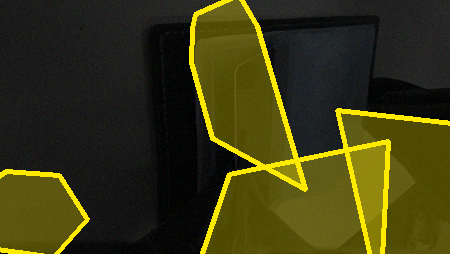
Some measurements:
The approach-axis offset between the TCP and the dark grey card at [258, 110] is 4 centimetres.
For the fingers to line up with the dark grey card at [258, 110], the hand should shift 1 centimetre to the right.
